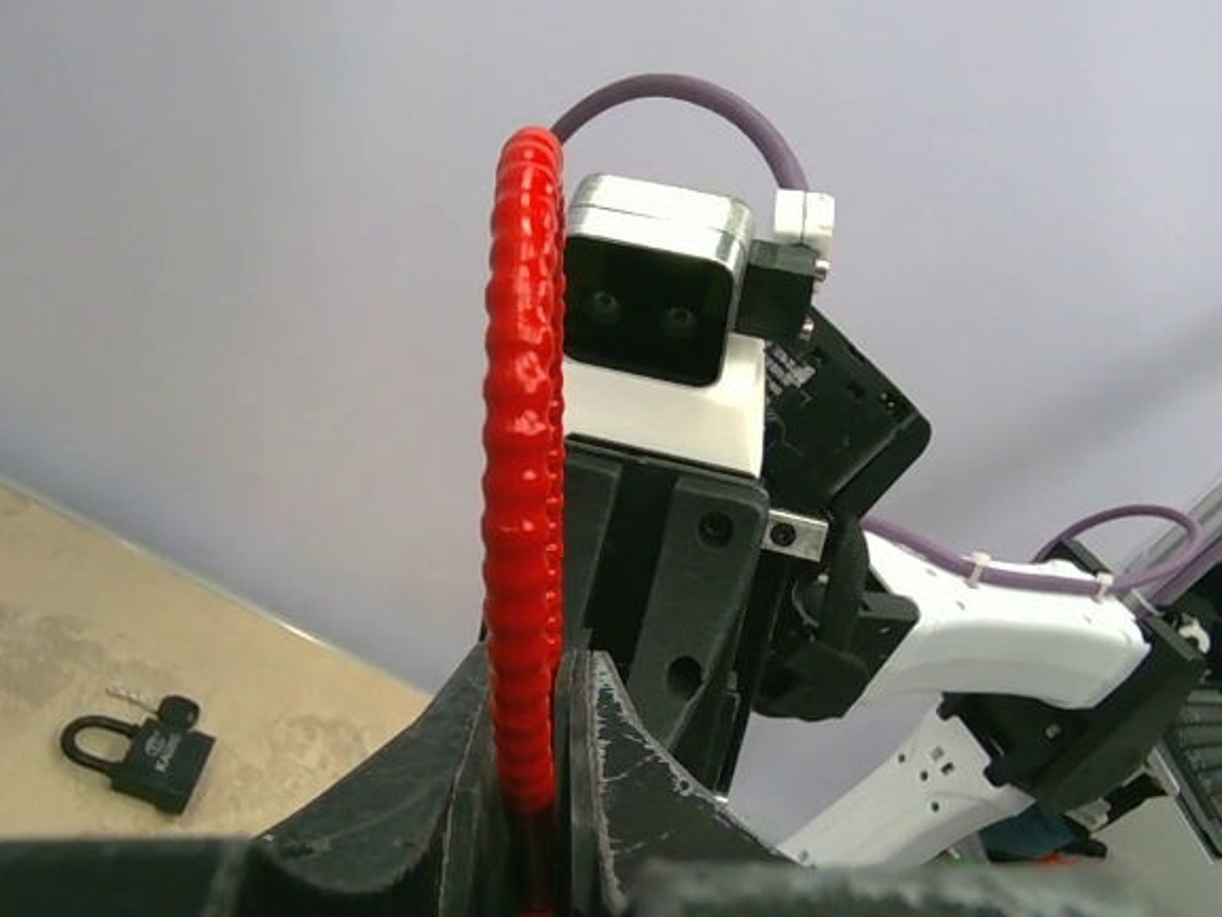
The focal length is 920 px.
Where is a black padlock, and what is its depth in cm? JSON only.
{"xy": [159, 771], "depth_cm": 57.9}
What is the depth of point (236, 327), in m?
0.717
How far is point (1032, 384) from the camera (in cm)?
70.9
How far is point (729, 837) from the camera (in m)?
0.072
